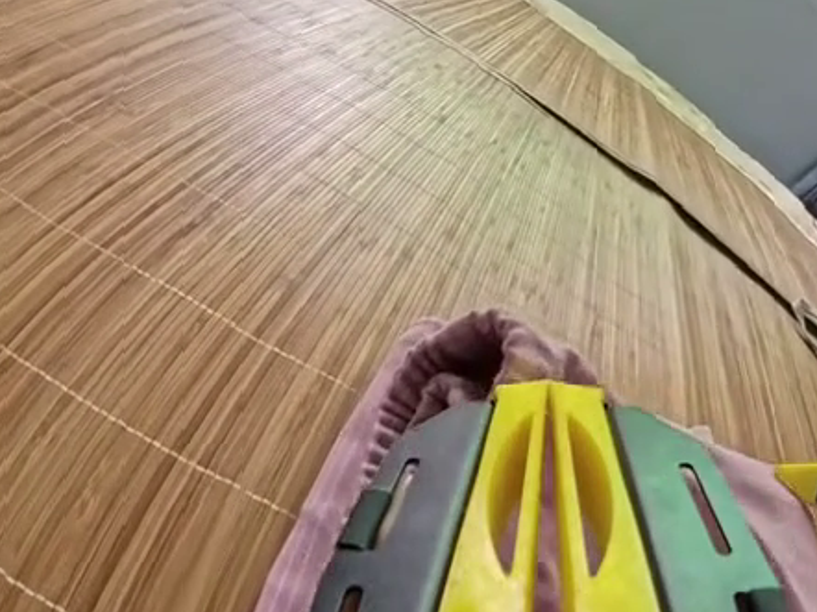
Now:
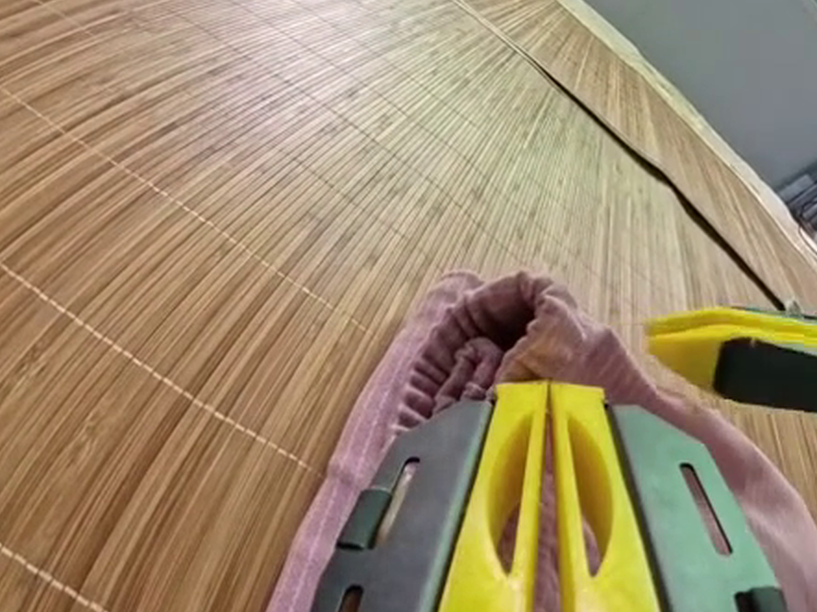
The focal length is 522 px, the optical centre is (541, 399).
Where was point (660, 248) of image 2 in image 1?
[651, 263]
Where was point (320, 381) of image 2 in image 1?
[291, 432]
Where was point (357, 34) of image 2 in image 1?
[331, 87]
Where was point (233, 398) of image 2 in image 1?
[212, 453]
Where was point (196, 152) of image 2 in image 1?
[176, 230]
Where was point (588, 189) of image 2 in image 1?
[573, 212]
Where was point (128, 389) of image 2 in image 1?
[123, 453]
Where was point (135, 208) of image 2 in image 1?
[123, 289]
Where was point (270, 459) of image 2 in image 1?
[246, 504]
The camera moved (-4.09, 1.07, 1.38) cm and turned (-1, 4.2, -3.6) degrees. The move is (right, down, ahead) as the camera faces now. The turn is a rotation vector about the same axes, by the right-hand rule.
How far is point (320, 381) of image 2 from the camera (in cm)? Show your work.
In image 1: (291, 432)
Lens distortion: too large to triangulate
Depth by eye ≈ 19.5 cm
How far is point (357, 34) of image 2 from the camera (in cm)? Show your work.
In image 1: (331, 87)
Lens distortion: too large to triangulate
Depth by eye ≈ 35.5 cm
